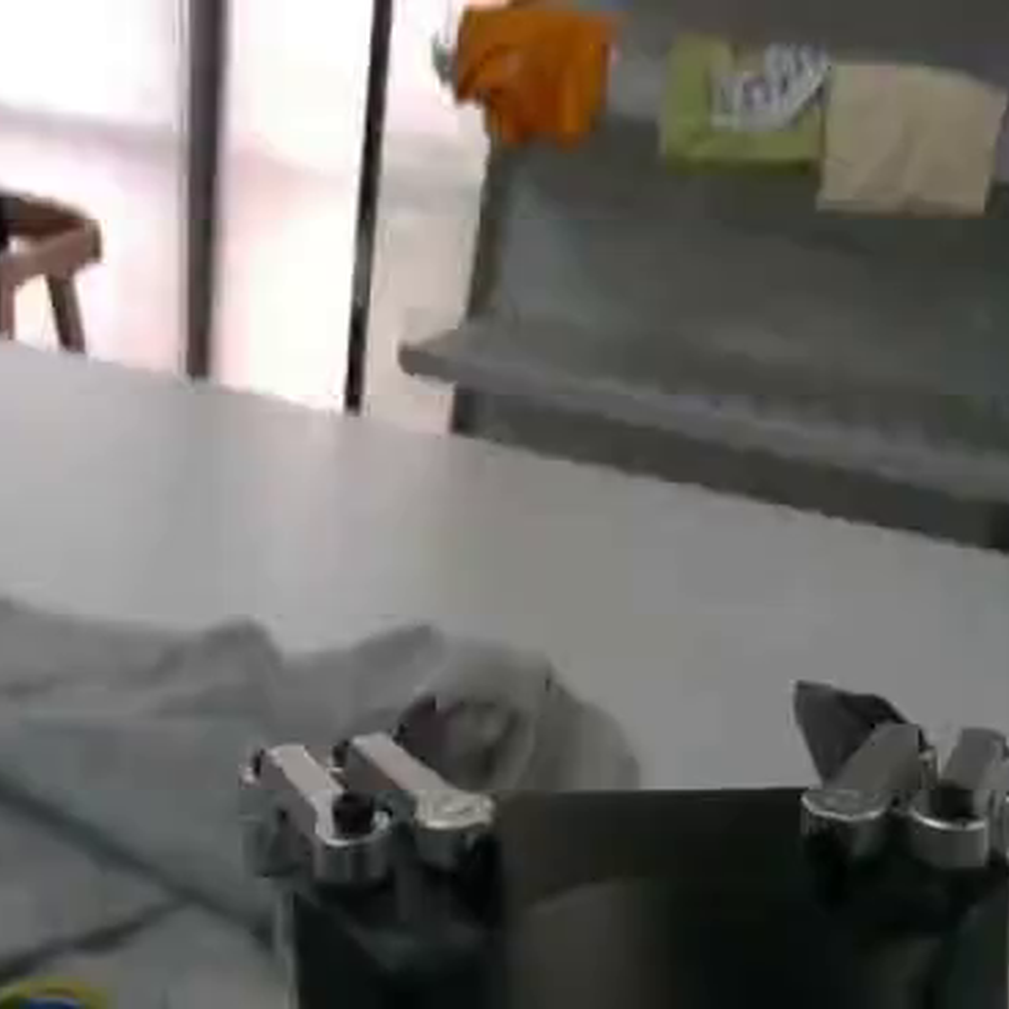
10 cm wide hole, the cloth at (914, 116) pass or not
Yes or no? no
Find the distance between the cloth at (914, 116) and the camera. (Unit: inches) About 40.3 in.
